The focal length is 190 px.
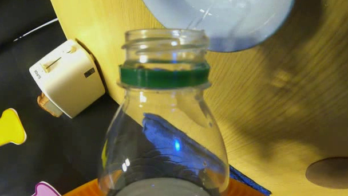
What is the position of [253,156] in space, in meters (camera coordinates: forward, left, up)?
(0.248, -0.120, -0.101)

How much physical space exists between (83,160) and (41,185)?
0.165m

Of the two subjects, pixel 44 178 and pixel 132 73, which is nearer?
pixel 132 73

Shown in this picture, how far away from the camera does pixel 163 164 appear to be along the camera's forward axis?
0.078 metres

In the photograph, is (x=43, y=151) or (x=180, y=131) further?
(x=43, y=151)

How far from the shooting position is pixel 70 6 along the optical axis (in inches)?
11.76

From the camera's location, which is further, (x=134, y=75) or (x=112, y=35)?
(x=112, y=35)

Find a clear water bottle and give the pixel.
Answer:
(163,149)

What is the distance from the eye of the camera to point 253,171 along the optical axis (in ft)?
0.924

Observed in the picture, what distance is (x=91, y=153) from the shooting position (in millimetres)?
418

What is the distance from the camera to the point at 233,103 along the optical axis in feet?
0.653

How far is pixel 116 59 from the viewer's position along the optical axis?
33.8 cm

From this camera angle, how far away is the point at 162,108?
0.078 m

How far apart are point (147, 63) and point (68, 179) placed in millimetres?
469

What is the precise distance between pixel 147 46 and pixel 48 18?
2.531ft

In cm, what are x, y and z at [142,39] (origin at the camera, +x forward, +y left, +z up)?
(7.3, 1.3, 2.8)

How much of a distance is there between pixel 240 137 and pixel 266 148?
0.042 meters

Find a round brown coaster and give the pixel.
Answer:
(339,172)

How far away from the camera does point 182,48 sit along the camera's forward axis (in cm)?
7.5

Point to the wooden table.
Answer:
[341,68]
